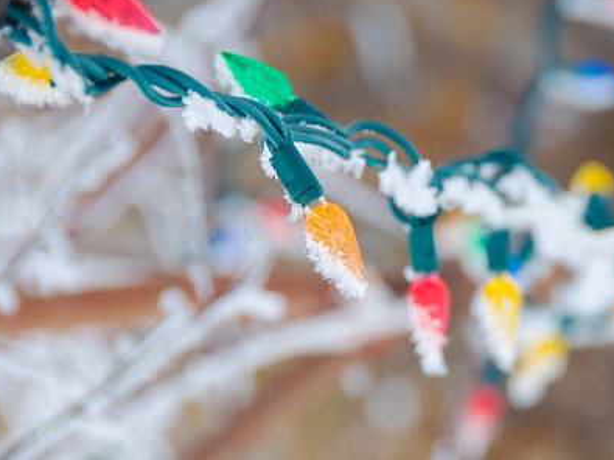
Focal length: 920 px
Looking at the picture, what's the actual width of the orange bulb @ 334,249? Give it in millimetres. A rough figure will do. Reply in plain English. The physical width of the orange bulb @ 334,249 comes out to 13 mm.
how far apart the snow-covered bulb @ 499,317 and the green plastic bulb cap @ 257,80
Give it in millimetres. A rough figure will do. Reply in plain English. A straight line from the snow-covered bulb @ 499,317 to the green plastic bulb cap @ 257,80 would be 125 mm long.
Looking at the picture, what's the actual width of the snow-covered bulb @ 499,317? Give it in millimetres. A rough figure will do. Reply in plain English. Measured across, the snow-covered bulb @ 499,317 comes to 16 mm.
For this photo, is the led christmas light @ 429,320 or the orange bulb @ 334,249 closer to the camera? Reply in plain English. Of the led christmas light @ 429,320 and the orange bulb @ 334,249, the one in front from the camera's view is the orange bulb.
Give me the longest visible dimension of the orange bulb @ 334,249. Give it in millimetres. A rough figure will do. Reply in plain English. Measured along its longest side, the orange bulb @ 334,249 is about 27 mm.
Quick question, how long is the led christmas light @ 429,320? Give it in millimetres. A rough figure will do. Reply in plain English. In the real world, the longest dimension of the led christmas light @ 429,320 is about 32 mm.
